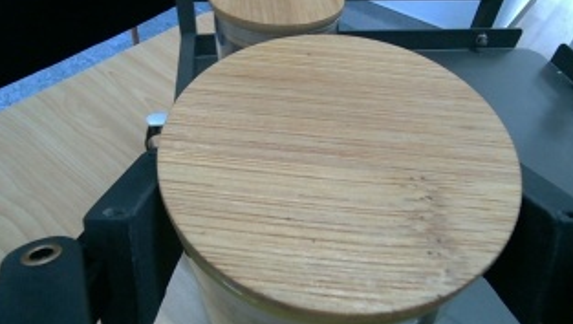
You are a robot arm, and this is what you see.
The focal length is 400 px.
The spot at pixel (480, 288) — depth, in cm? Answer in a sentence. Looking through the camera, the spot at pixel (480, 288) is about 18 centimeters away.
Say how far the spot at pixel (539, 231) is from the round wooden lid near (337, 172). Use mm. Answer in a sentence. The direct distance between the spot at pixel (539, 231) and the round wooden lid near (337, 172) works out to 37 millimeters.
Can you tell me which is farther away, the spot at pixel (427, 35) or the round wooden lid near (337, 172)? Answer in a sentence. In this photo, of the spot at pixel (427, 35) and the round wooden lid near (337, 172), the more distant one is the spot at pixel (427, 35).
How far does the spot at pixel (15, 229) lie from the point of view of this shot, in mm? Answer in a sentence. The spot at pixel (15, 229) is at a depth of 338 millimeters.
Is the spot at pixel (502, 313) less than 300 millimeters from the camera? Yes.
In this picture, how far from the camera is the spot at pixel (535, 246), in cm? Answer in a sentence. Seen from the camera, the spot at pixel (535, 246) lies at a depth of 7 centimeters.
